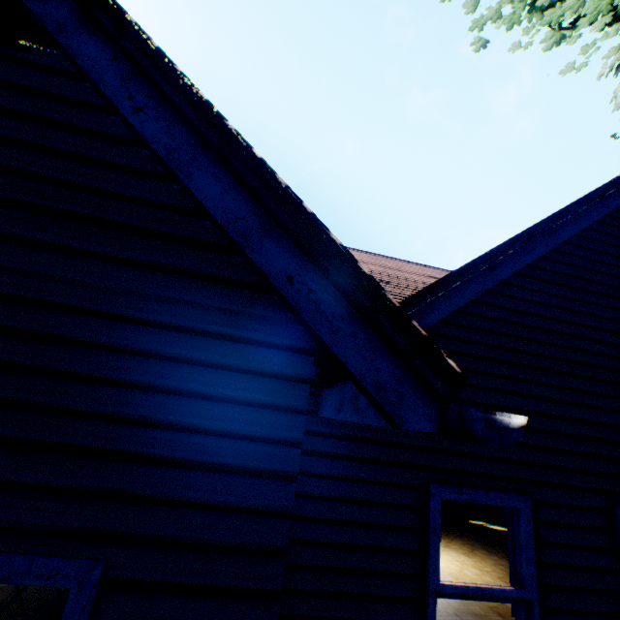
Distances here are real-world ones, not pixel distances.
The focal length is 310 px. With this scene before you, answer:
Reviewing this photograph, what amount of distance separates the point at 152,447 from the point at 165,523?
349 mm

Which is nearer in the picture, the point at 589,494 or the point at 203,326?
the point at 203,326

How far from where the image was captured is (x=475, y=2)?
11.4 feet

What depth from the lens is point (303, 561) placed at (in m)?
2.49

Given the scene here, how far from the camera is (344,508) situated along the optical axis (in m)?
2.66

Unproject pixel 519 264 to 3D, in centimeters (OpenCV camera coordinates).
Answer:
(222, -48, 328)

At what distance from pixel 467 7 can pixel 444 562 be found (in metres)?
10.7

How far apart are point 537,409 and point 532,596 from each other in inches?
63.9

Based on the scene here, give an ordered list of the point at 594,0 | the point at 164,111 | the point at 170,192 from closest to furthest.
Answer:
the point at 164,111
the point at 170,192
the point at 594,0

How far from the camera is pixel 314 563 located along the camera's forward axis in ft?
8.21

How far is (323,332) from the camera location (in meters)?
1.32

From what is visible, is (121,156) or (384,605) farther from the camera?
(384,605)

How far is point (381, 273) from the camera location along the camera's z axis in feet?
22.9

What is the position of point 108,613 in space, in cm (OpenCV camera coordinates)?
(-87, 130, 133)

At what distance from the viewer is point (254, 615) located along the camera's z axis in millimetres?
1423

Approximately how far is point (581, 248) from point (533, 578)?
3.81 metres

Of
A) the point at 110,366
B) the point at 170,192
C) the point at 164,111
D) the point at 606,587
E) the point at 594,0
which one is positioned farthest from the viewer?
the point at 606,587

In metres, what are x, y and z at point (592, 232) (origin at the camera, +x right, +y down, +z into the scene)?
(3.83, -1.05, 4.21)

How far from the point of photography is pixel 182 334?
1717mm

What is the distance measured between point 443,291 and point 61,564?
121 inches

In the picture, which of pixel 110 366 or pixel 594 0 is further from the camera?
pixel 594 0

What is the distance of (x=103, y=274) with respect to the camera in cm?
173

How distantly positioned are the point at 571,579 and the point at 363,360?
348 centimetres
